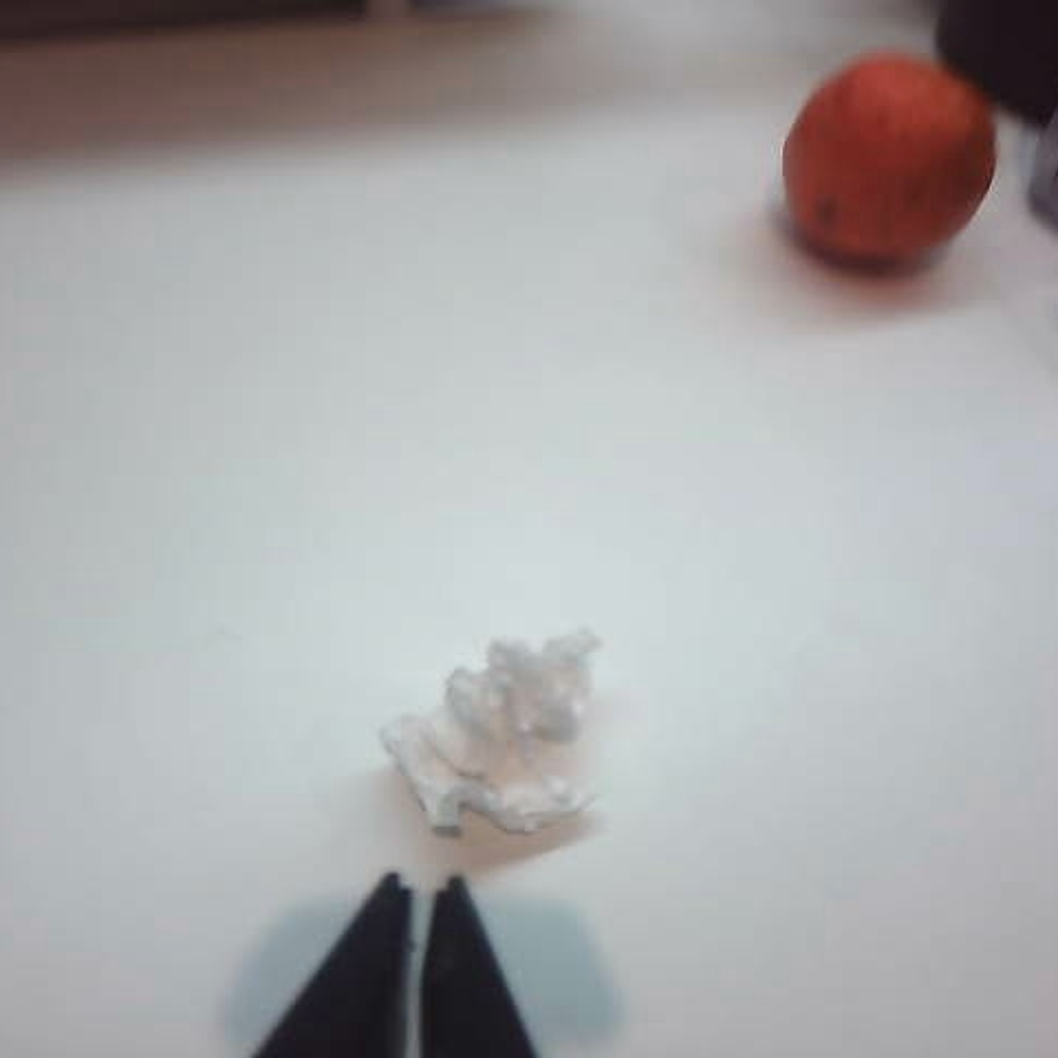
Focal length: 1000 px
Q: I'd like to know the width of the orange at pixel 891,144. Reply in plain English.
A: The width of the orange at pixel 891,144 is 0.075 meters.
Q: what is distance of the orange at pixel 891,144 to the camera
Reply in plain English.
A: The z-distance from the camera to the orange at pixel 891,144 is 0.362 meters.
